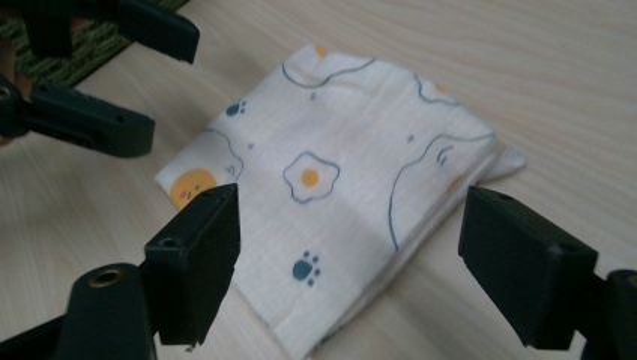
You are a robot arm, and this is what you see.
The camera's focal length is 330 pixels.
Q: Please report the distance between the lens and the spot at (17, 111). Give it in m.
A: 0.124 m
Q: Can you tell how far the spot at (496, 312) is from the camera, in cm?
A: 14.4 cm
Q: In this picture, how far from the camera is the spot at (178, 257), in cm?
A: 6.4 cm
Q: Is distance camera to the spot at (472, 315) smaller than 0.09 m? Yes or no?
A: No
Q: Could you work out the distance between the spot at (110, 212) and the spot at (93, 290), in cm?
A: 19.4 cm
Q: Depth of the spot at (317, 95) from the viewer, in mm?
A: 198 mm
